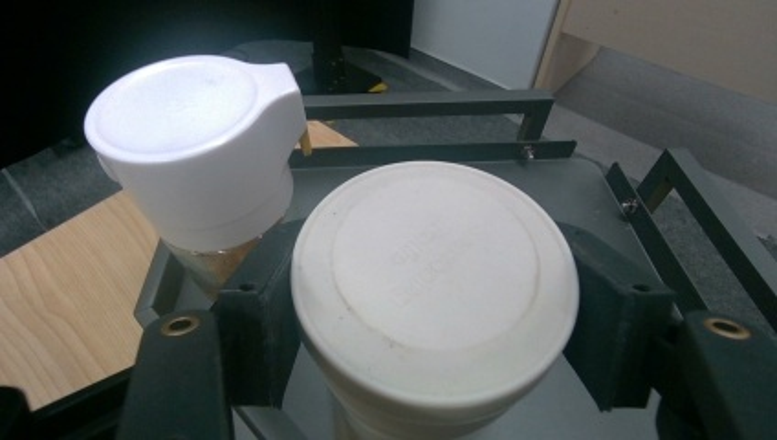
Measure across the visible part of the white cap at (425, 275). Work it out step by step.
Physical span ≈ 5.8 cm
Endpoints: (364, 172), (505, 409)
Span in the image = √((505 - 364)² + (409 - 172)²) = 276 px
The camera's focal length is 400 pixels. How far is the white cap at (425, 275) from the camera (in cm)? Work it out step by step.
Depth = focal length · physical span / span in the image = 400 · 5.8 / 276 = 8.4 cm
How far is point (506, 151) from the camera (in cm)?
32.5
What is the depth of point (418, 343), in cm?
7.0
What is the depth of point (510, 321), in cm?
7.3
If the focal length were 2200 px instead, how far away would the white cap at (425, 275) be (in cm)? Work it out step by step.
Depth = focal length · physical span / span in the image = 2200 · 5.8 / 276 = 46.2 cm
